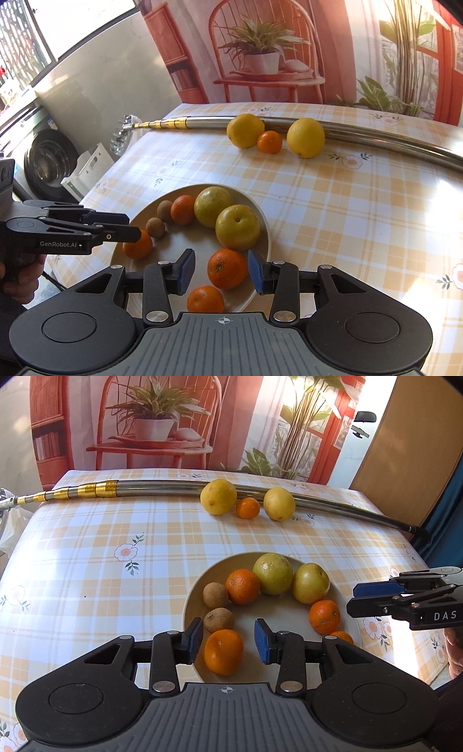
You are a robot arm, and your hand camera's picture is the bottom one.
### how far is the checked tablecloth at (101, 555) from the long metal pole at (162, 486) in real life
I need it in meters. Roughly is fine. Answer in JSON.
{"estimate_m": 0.16}

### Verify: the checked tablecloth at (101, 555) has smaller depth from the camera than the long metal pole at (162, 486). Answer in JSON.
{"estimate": true}

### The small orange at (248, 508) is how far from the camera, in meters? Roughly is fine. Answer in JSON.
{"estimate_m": 0.33}

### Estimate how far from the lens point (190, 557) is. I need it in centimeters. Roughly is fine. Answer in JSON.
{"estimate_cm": 27}

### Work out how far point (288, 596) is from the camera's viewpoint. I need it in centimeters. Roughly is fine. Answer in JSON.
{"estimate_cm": 25}

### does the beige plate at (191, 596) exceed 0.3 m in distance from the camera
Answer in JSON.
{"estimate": false}

